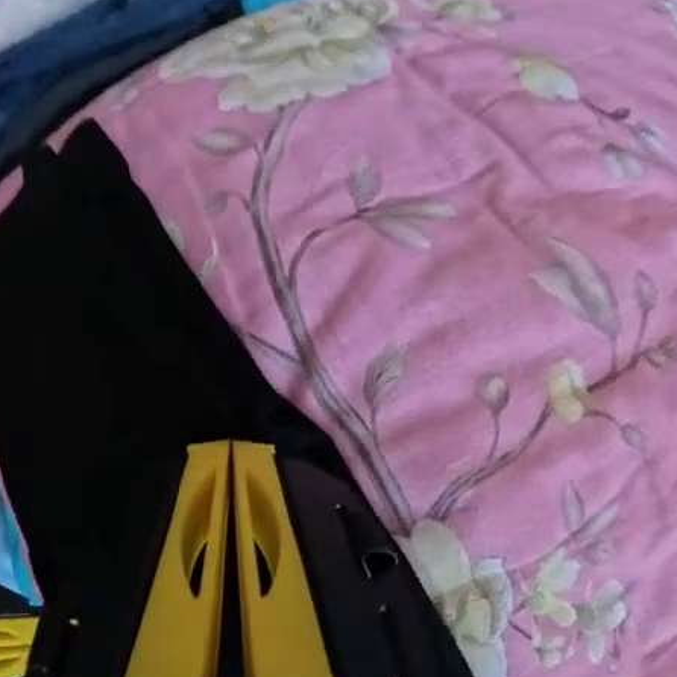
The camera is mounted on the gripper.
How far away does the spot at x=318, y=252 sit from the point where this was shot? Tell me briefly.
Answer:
Estimated at 9.8 inches.
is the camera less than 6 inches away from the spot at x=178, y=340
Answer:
no
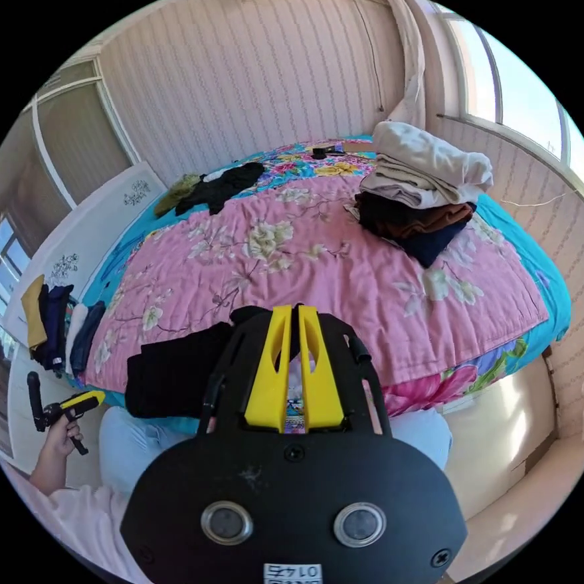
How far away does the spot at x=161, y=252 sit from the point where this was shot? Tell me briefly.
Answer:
Estimated at 26.9 inches.
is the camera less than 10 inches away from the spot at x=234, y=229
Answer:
no
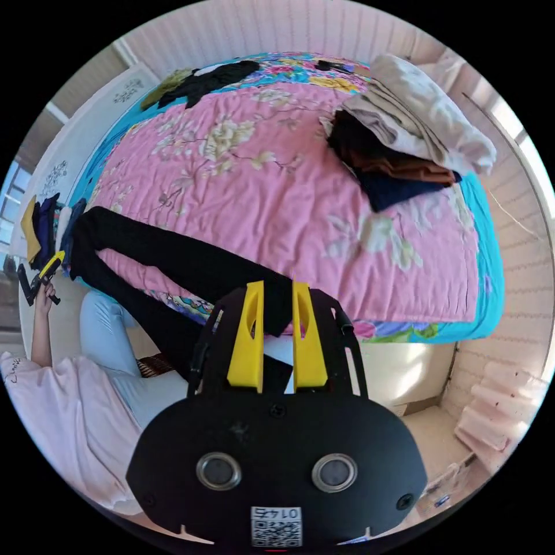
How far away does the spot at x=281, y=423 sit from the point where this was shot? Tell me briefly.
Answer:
Estimated at 1.6 inches.
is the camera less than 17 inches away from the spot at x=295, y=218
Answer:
yes
